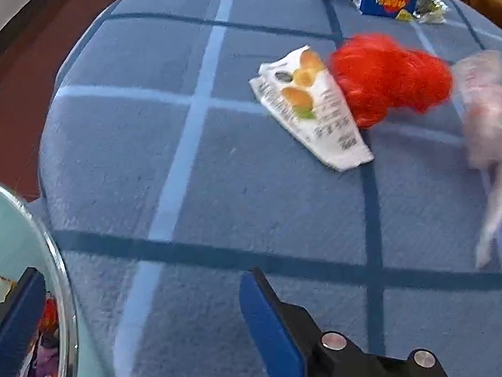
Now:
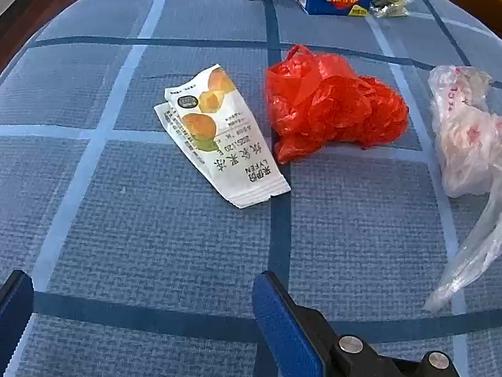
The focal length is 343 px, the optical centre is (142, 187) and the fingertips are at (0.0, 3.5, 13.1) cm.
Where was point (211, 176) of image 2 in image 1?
[311, 142]
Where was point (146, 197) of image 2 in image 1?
[253, 158]
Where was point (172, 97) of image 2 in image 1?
[269, 72]
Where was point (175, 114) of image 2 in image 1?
[271, 87]
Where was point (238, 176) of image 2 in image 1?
[333, 144]
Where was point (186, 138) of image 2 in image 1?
[282, 109]
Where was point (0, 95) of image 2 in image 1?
[85, 60]
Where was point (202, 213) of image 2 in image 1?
[305, 174]
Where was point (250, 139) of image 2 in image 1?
[341, 112]
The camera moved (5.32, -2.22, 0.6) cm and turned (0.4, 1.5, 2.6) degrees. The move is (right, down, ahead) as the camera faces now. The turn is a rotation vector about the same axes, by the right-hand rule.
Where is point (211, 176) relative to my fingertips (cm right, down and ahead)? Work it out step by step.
In image 1: (311, 142)
Lens distortion: too large to triangulate
Depth ≈ 16.3 cm
Right of the camera = (x - centre x) · depth / focal length = (211 - 142) · 16.3 / 343 = 3.3 cm
Down from the camera = (y - centre y) · depth / focal length = (176 - 187) · 16.3 / 343 = -0.5 cm
From the fingertips = (right, down, depth) - fingertips = (3.3, -0.5, 16.3) - (0.0, 3.5, 13.1) = (3.3, -4.0, 3.2) cm
Between the fingers? no
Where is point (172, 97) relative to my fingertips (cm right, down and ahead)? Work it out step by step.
In image 1: (269, 72)
Lens distortion: too large to triangulate
Depth ≈ 18.9 cm
Right of the camera = (x - centre x) · depth / focal length = (172 - 142) · 18.9 / 343 = 1.7 cm
Down from the camera = (y - centre y) · depth / focal length = (97 - 187) · 18.9 / 343 = -5.0 cm
From the fingertips = (right, down, depth) - fingertips = (1.7, -5.0, 18.9) - (0.0, 3.5, 13.1) = (1.7, -8.5, 5.8) cm
Between the fingers? no
